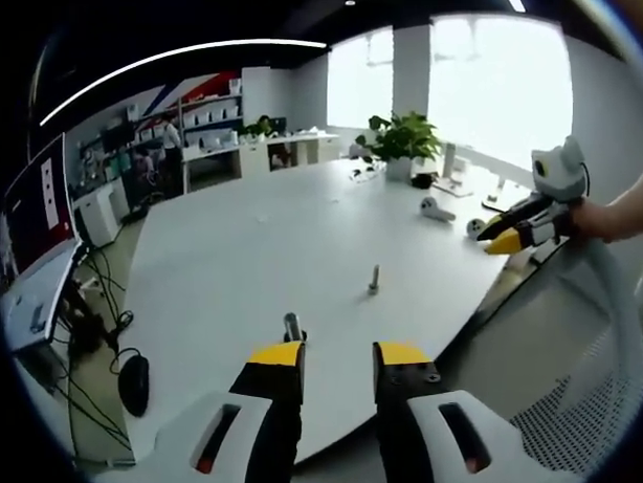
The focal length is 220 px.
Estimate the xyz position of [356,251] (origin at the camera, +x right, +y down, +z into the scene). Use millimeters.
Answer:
(82, 24, 511)

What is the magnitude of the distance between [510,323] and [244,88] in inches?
241.11

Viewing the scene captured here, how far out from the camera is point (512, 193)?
1.002 m

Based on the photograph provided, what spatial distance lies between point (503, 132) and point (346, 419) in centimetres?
270.6

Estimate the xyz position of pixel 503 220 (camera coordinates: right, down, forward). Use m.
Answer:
(0.239, -0.029, 0.219)

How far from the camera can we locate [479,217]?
67.6 centimetres

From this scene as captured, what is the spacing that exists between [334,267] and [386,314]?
0.516 feet

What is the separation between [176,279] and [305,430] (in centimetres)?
42.3

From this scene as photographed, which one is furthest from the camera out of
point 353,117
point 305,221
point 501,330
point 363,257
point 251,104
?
point 251,104

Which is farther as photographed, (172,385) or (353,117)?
(353,117)

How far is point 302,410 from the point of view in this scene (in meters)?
0.219

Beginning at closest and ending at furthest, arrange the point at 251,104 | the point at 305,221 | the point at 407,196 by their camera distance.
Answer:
the point at 305,221 → the point at 407,196 → the point at 251,104

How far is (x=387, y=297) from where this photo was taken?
38.4 cm

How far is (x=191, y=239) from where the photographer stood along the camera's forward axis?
0.588 meters

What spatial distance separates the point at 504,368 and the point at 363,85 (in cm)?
403.0

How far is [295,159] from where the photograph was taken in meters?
3.767

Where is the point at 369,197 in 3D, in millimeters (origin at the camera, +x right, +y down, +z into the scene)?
(180, -168, 817)

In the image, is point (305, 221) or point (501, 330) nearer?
point (501, 330)

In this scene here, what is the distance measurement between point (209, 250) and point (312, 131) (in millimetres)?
3534

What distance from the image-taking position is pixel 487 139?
173.9cm

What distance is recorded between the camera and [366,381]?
0.250 metres

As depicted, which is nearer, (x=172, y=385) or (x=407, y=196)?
(x=172, y=385)

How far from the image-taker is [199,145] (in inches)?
173.18
